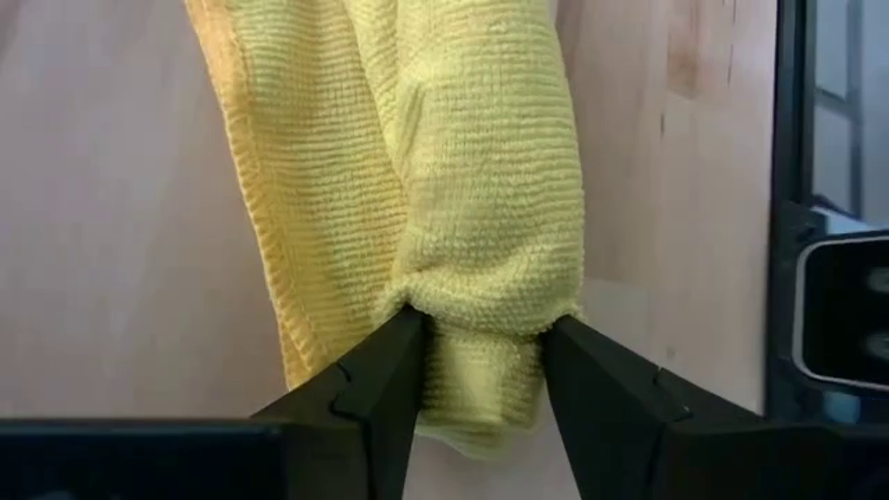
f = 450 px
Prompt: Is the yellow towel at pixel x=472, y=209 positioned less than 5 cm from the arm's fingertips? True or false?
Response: True.

